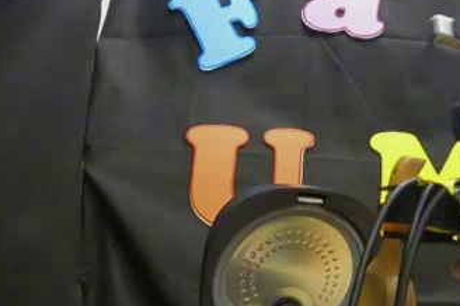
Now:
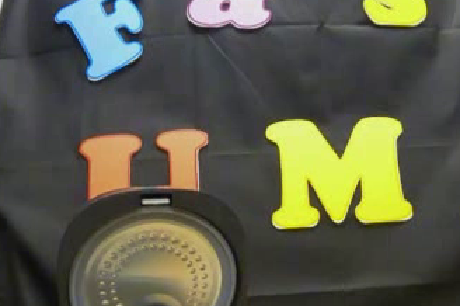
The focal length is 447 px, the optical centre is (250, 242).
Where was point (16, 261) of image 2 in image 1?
[108, 238]
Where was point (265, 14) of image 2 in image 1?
[378, 25]
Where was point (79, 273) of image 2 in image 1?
[225, 260]
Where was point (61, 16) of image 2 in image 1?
[175, 2]
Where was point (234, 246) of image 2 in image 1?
[366, 250]
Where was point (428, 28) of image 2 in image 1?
out of view
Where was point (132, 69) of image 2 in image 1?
[244, 63]
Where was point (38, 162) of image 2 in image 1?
[142, 143]
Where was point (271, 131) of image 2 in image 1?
[375, 140]
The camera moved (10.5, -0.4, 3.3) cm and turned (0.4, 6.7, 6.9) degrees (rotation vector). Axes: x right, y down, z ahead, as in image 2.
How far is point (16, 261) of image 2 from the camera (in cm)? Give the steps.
In image 1: (108, 238)
Lens distortion: too large to triangulate
Depth by eye ≈ 99.5 cm
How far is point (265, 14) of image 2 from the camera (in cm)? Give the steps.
In image 1: (378, 25)
Lens distortion: too large to triangulate
Depth by eye ≈ 104.3 cm
